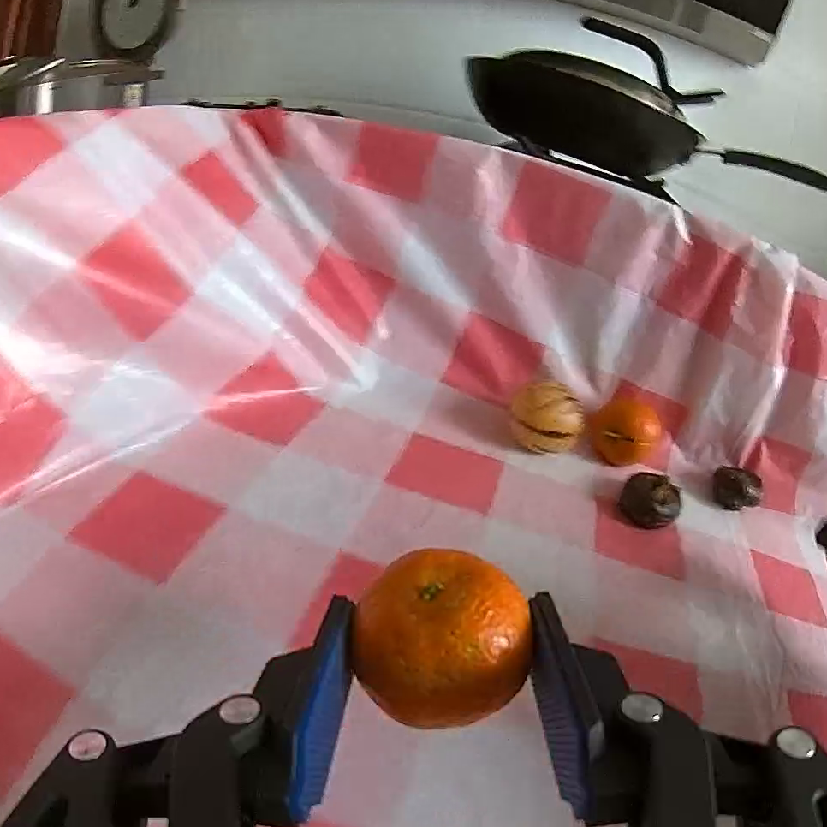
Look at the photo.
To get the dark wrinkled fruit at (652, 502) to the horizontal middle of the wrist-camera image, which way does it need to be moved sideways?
left
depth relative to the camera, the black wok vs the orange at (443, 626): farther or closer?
farther
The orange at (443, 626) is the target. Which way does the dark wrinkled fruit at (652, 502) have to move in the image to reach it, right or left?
left
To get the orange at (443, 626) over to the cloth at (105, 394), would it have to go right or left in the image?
left
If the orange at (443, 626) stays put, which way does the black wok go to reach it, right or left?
left
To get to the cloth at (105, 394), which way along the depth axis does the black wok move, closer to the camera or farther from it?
closer
